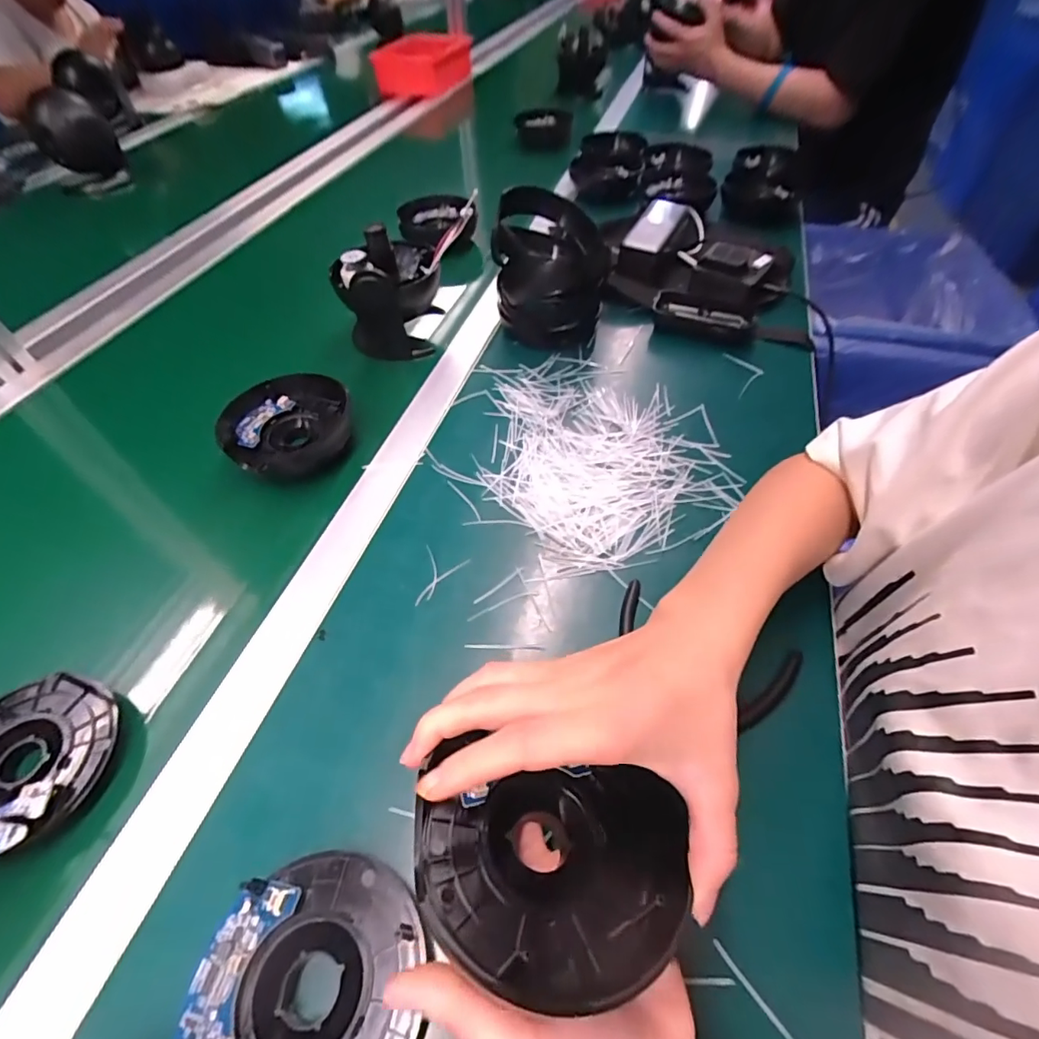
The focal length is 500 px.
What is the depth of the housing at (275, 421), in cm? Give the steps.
Opposite edges: (214, 428), (352, 427)
Physical size ~ 12.8 cm
Size in pixels = sqrt((352 - 214)**2 + (428 - 427)**2) = 138 px
Distance = focal length * physical size / size in pixels = 500 * 12.8 / 138 = 46.4 cm
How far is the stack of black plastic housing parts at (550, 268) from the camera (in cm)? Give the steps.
Opposite edges: (546, 189), (546, 349)
Physical size ~ 17.7 cm
Size in pixels = 349 - 189 = 160 px
Distance = focal length * physical size / size in pixels = 500 * 17.7 / 160 = 55.3 cm
